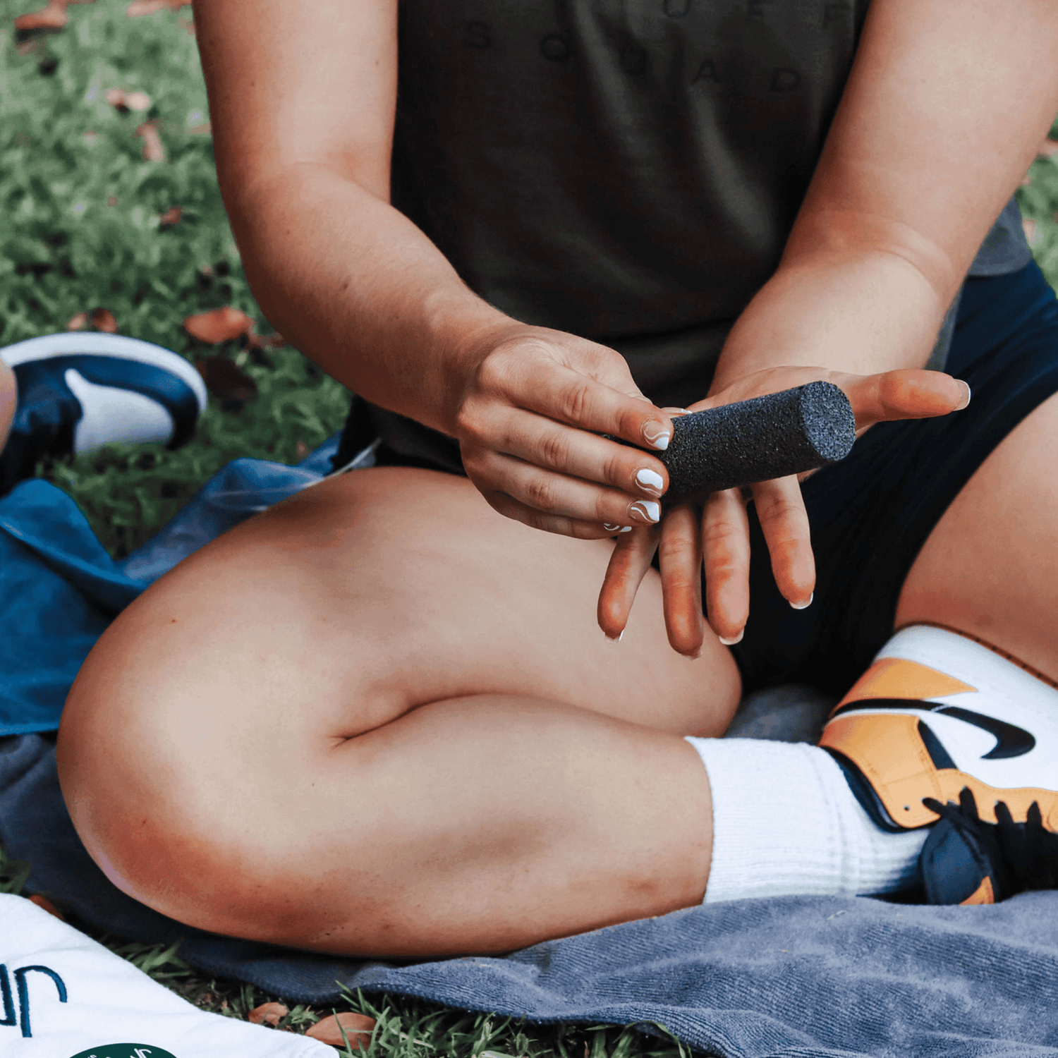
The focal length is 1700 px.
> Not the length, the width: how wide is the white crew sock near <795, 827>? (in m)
0.09 m
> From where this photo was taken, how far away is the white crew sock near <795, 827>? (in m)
1.01 m
